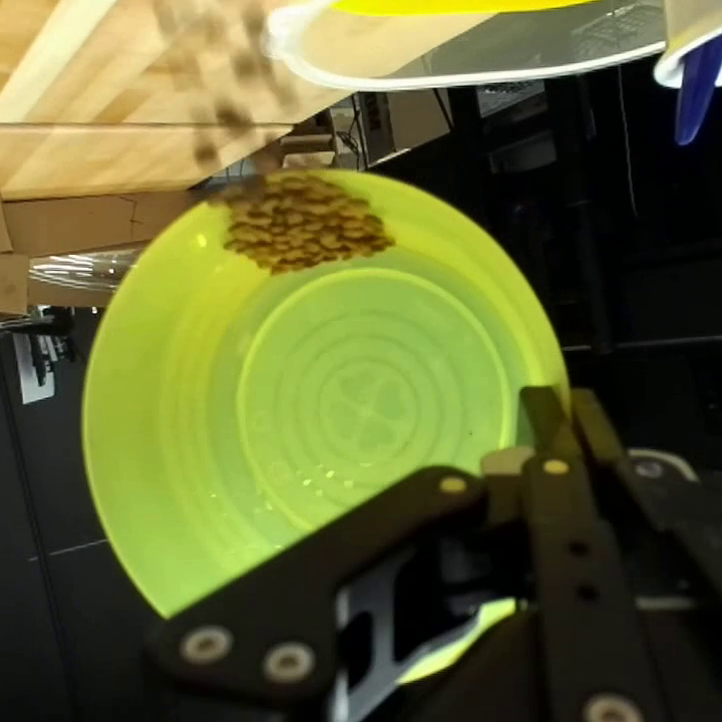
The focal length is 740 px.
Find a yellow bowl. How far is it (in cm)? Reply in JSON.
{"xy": [296, 384], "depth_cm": 20.1}
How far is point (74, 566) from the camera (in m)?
5.245
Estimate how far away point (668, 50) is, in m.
0.197
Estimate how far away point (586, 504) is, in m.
0.112
